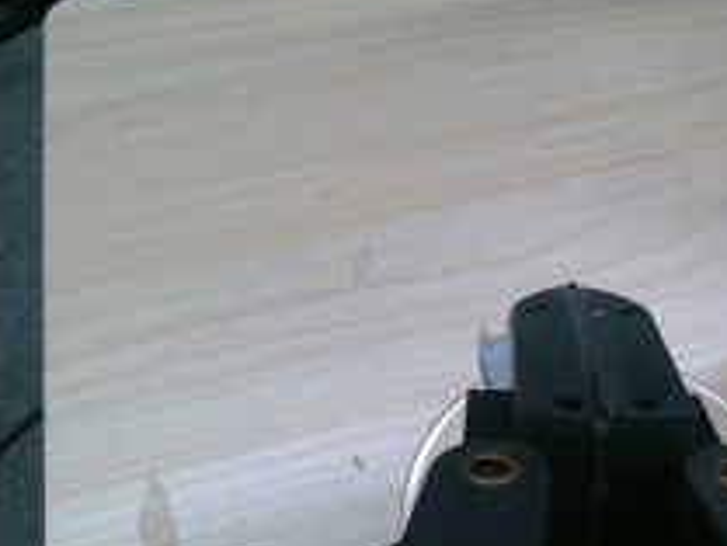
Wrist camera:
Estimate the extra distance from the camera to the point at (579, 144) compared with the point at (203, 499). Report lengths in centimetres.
It's 8.6 centimeters deeper.
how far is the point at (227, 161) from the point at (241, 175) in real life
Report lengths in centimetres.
About 1.1 centimeters, straight-line.
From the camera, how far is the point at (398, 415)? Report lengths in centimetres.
25.0 centimeters from the camera.
